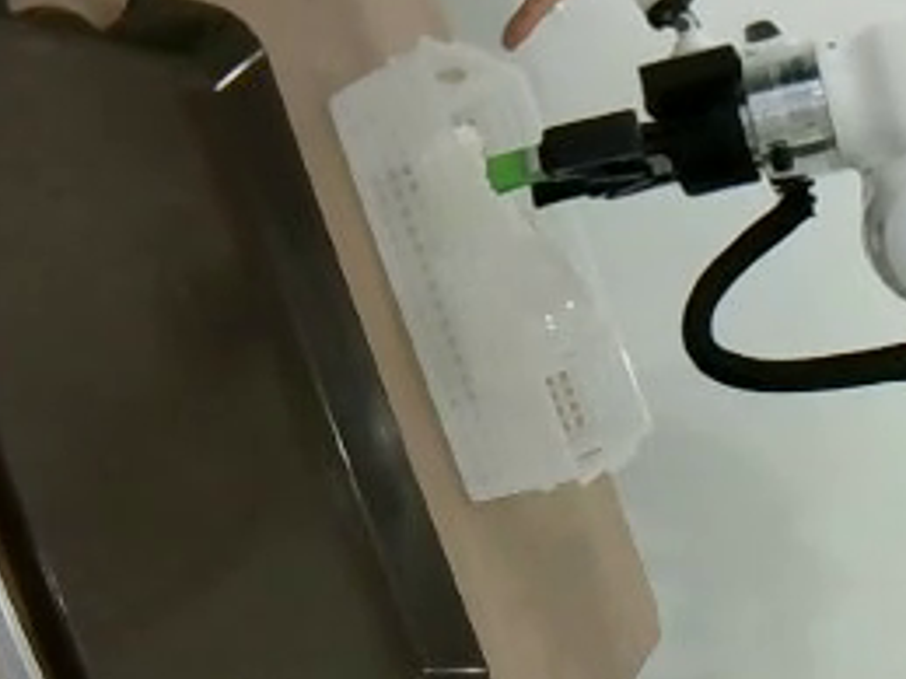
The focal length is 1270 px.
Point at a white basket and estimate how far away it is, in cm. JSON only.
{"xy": [526, 369], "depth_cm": 74.0}
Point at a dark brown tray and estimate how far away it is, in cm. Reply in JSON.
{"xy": [201, 498], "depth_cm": 49.8}
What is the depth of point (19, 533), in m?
0.382
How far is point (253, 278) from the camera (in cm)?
60.3
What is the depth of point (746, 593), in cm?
172.5
